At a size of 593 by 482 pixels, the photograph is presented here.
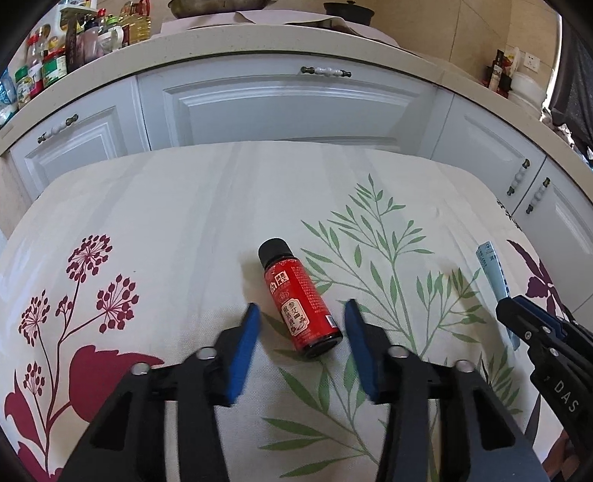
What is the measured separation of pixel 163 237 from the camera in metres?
0.16

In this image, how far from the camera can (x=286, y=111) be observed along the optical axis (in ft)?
1.52

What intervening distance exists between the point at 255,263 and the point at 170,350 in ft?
0.25

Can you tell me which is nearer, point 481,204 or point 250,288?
point 250,288

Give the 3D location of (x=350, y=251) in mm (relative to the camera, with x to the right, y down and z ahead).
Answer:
(38, 7, 163)

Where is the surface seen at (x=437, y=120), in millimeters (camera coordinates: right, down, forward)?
(449, -394, 574)

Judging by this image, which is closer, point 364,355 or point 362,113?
point 364,355

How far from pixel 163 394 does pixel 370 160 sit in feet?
0.95

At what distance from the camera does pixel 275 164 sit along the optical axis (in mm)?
237

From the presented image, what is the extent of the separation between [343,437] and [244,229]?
14.9 centimetres

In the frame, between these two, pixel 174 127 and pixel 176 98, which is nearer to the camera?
pixel 176 98

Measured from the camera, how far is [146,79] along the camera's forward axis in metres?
0.29

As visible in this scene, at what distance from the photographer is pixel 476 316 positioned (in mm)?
129

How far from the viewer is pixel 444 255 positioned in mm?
168

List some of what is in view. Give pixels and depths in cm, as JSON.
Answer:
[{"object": "sachet", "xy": [492, 272], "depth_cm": 12.5}, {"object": "floral tablecloth", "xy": [184, 231], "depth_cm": 16.5}, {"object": "small red bottle", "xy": [298, 299], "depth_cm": 11.0}]

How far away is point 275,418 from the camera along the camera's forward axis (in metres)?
0.09

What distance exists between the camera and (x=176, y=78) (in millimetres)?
318

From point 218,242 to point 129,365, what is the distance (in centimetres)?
10.4
